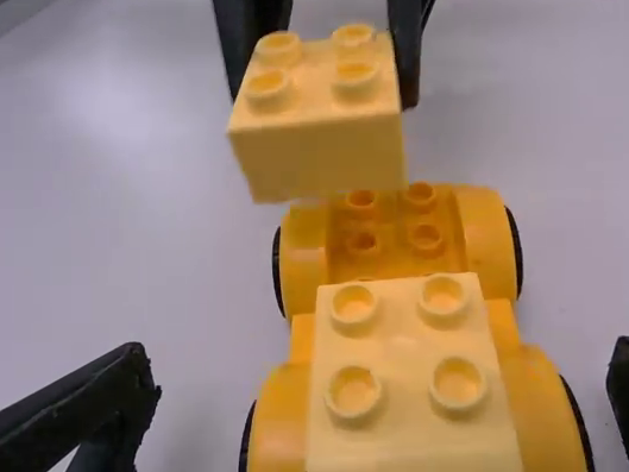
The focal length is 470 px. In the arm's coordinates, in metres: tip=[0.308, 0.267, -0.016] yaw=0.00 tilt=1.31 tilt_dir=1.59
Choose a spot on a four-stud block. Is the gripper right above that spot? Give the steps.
Four-stud block: at (319, 131)
Going straight down, the gripper lands at: (380, 366)
Error right in the image ≈ -0.008 m
Error up in the image ≈ 0.024 m
Image right, in the arm's axes = (cos(yaw), sin(yaw)) = (cos(0.00), sin(0.00)) = (1.000, 0.000)
Image up, in the arm's axes = (-sin(yaw), cos(yaw)) = (0.000, 1.000)
Move = error right × image right + error up × image up = -0.008 × (1.000, 0.000) + 0.024 × (0.000, 1.000) = (-0.008, 0.024) m
Goal = tip + move = (0.308, 0.267) + (-0.008, 0.024) = (0.300, 0.291) m
Distance to move = √((-0.008)² + 0.024²) = 0.025 m
Lined up (within 0.02 m)? 0.025 ≥ 0.02, so no
